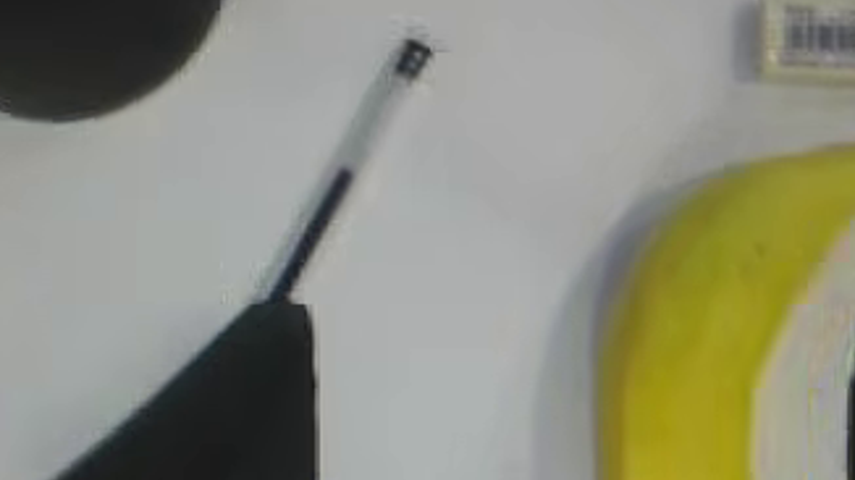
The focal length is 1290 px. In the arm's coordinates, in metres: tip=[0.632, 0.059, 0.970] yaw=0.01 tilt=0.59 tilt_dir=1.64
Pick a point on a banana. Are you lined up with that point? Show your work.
Banana: at (727, 410)
Where the gripper would land: (597, 363)
Offset right in the picture ≈ 0.028 m
Offset up in the picture ≈ -0.009 m
Picture right, in the arm's axes = (cos(yaw), sin(yaw)) = (cos(0.01), sin(0.01)) = (1.000, 0.010)
Picture up, in the arm's axes = (-sin(yaw), cos(yaw)) = (-0.010, 1.000)
Move = offset right · picture right + offset up · picture up = 0.028 · (1.000, 0.010) + (-0.009) · (-0.010, 1.000) = (0.028, -0.009) m
New position = tip + move = (0.632, 0.059) + (0.028, -0.009) = (0.660, 0.050) m
Length of the move = √(0.028² + (-0.009)²) = 0.029 m
Lined up (within 0.02 m)? 0.029 ≥ 0.02, so no
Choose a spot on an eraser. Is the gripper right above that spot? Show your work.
Eraser: at (822, 32)
Where the gripper would land: (597, 363)
Offset right in the picture ≈ 0.055 m
Offset up in the picture ≈ 0.079 m
Picture right, in the arm's axes = (cos(yaw), sin(yaw)) = (cos(0.01), sin(0.01)) = (1.000, 0.010)
Picture up, in the arm's axes = (-sin(yaw), cos(yaw)) = (-0.010, 1.000)
Move = offset right · picture right + offset up · picture up = 0.055 · (1.000, 0.010) + 0.079 · (-0.010, 1.000) = (0.054, 0.080) m
New position = tip + move = (0.632, 0.059) + (0.054, 0.080) = (0.686, 0.139) m
Length of the move = √(0.054² + 0.080²) = 0.097 m
Lined up (within 0.02 m)? 0.097 ≥ 0.02, so no
